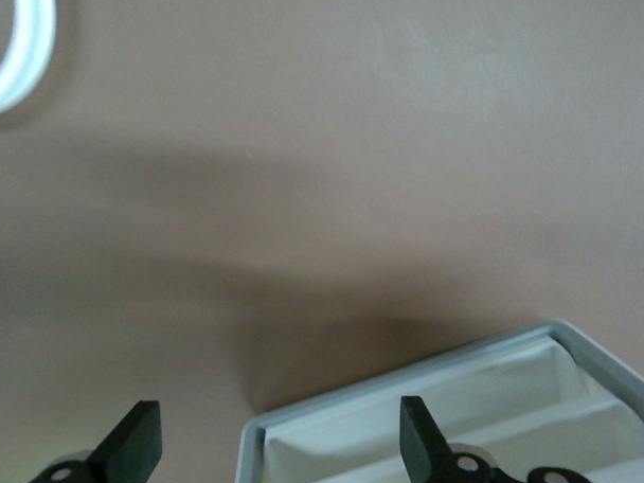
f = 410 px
For the jaws to reach the white curved clip located at (21, 69), they need to travel 161 millimetres to the left, 164 millimetres up and 93 millimetres forward.
